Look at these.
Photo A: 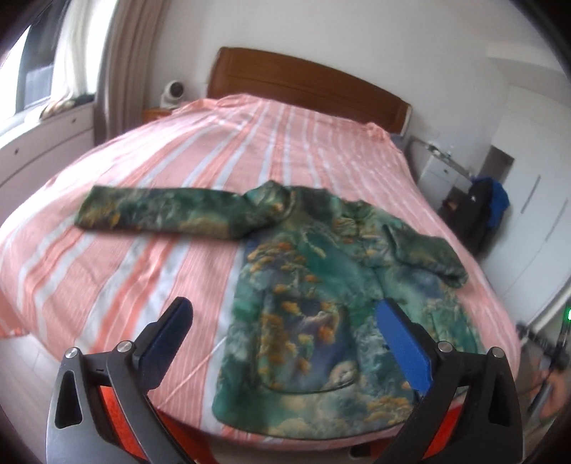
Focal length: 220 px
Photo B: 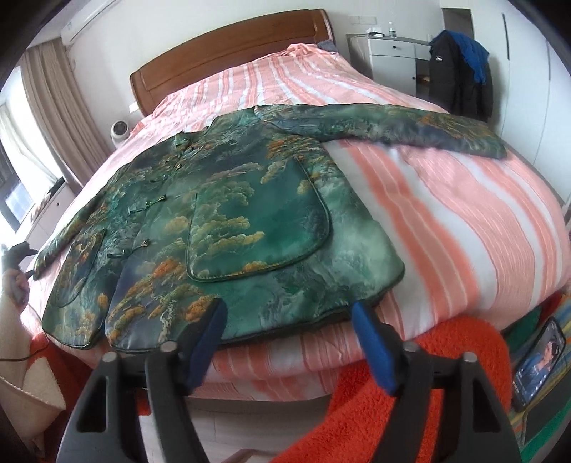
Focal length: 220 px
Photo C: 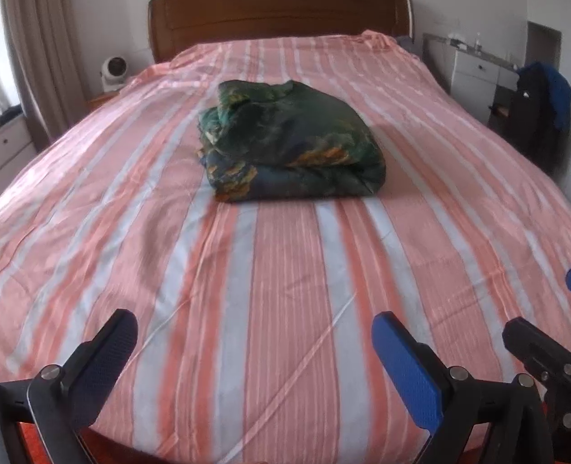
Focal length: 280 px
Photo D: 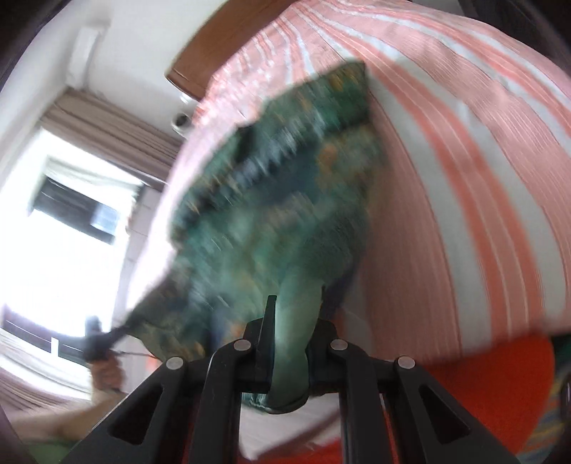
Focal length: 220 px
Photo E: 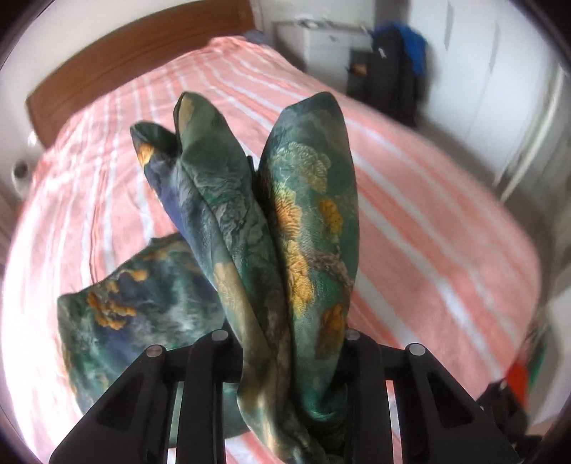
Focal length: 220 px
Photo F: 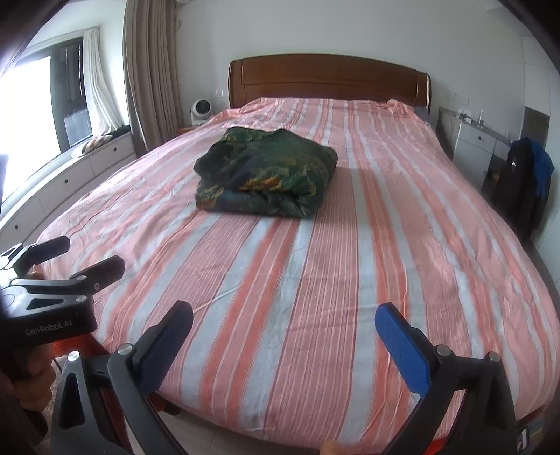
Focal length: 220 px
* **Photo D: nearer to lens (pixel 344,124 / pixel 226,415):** pixel 226,415
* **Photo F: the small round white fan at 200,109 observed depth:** 1.904 metres
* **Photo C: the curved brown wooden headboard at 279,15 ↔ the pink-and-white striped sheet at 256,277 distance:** 1.866 metres
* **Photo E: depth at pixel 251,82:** 0.913 metres
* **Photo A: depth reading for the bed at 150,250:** 0.336 metres
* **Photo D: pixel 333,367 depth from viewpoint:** 0.070 metres
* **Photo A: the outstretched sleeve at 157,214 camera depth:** 0.359 metres
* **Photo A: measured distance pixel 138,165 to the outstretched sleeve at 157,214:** 0.298 metres
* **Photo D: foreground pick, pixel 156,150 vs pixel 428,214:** pixel 428,214
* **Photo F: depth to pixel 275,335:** 0.243 metres
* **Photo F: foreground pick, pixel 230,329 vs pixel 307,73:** pixel 230,329
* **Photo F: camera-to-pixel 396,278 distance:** 0.305 metres
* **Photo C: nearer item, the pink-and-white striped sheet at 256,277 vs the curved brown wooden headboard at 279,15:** the pink-and-white striped sheet
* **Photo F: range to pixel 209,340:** 0.236 metres
